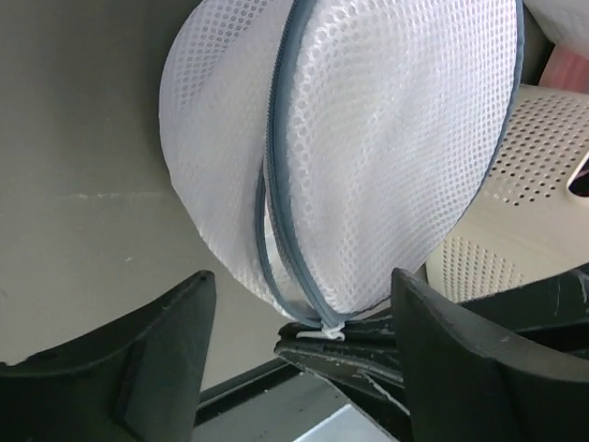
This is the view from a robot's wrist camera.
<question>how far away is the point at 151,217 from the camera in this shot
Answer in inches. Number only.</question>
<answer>9.8</answer>
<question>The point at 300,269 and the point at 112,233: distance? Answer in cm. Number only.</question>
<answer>13.7</answer>
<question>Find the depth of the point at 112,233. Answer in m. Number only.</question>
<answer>0.236</answer>
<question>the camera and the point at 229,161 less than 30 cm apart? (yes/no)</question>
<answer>Yes</answer>
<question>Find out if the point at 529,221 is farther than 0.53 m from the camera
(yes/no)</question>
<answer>No</answer>
